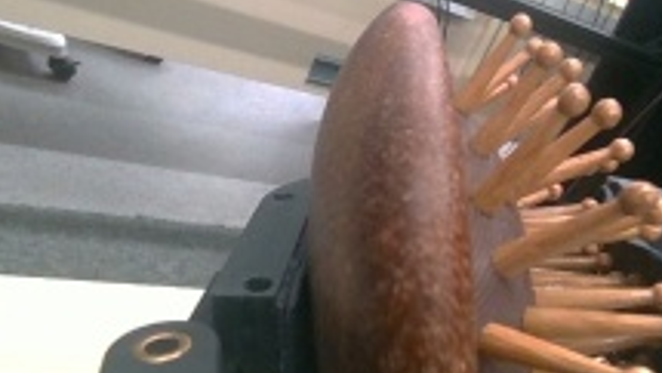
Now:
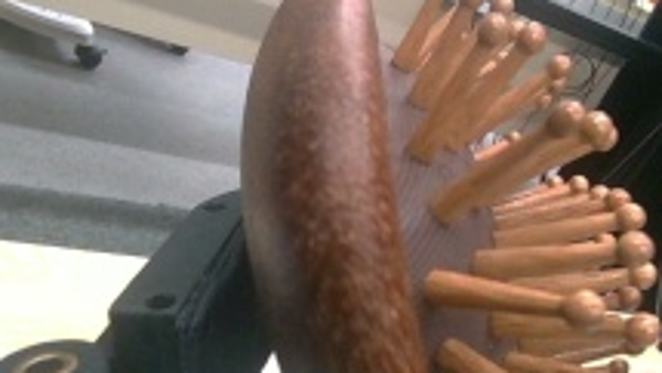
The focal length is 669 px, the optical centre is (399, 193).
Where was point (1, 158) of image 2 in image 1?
out of view
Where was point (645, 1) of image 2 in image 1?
out of view
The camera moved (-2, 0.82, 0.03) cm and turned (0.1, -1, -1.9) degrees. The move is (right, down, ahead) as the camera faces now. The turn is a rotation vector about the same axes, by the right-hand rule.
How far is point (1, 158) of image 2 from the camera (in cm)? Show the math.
Same point in image 1: out of view, so can't triangulate
Depth by eye: about 126.8 cm
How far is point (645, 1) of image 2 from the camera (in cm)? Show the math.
Same point in image 1: out of view, so can't triangulate
Depth by eye: about 150.1 cm
